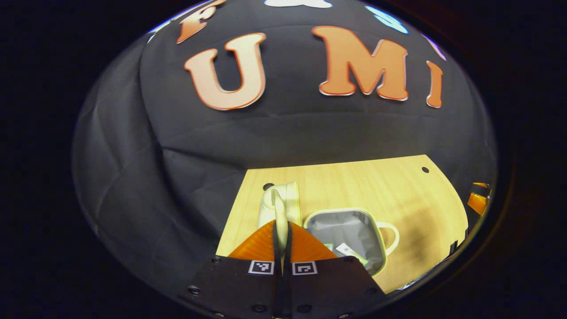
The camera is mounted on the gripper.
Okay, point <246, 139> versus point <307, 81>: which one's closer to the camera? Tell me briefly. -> The nearer to the camera, of point <246, 139> and point <307, 81>, is point <307, 81>.
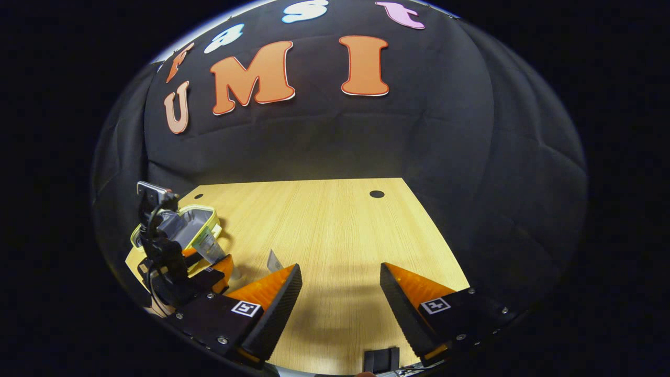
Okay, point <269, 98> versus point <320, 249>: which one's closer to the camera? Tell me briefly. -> The nearer to the camera, of point <269, 98> and point <320, 249>, is point <320, 249>.
